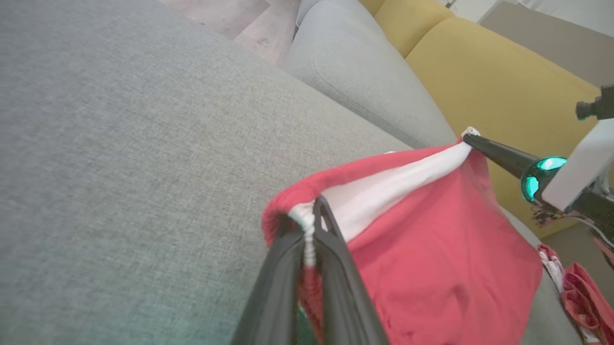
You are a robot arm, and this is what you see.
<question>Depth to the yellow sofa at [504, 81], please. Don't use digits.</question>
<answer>seven hundred thirty-four millimetres</answer>
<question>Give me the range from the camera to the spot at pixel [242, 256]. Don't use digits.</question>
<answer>one hundred twelve millimetres</answer>
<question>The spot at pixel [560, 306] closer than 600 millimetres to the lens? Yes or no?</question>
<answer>yes</answer>
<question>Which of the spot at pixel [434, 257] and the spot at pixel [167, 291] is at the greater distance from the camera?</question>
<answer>the spot at pixel [434, 257]</answer>
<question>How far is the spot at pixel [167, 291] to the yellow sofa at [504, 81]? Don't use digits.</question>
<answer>one thousand seventeen millimetres</answer>
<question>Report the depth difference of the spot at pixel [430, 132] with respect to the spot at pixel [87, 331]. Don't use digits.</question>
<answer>five hundred millimetres</answer>
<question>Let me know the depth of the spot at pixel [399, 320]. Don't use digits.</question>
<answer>one hundred twenty-six millimetres</answer>
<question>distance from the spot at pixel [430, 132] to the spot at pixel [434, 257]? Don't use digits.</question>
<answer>four hundred ninety-six millimetres</answer>
